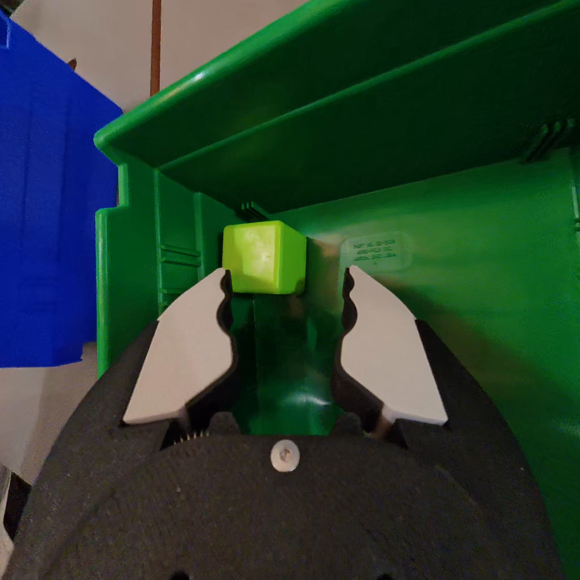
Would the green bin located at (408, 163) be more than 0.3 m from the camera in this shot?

Nope.

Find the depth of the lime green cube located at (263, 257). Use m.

0.139 m.

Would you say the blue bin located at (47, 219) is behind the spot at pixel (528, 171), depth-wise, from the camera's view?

Yep.

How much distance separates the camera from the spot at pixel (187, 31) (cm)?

22.9 cm.

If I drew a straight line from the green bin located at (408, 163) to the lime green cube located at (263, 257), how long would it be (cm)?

9.2 cm.

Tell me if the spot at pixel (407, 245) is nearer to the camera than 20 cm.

Yep.

